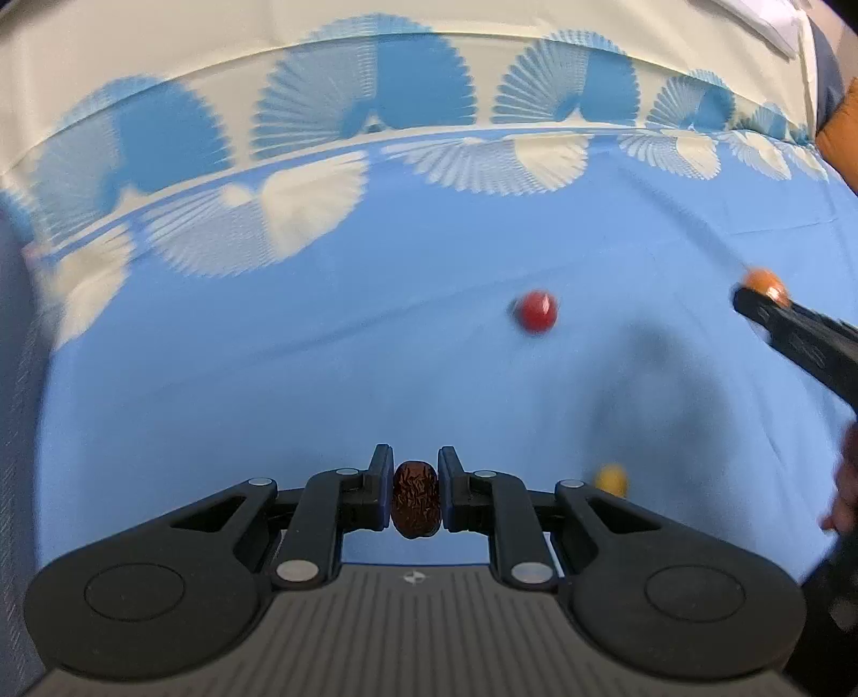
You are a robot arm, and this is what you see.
> Is the wrinkled dark brown date farther from the camera than the blue cloth, or is it the other way around? Reply in plain English.
The blue cloth lies farther out.
> the small red fruit at (537, 311), width
Reply in plain English.
About 0.037 metres, judging by the image.
> Give me the range from the camera to the small yellow fruit at (612, 479). Reply in plain English.
It's roughly 0.229 metres from the lens.
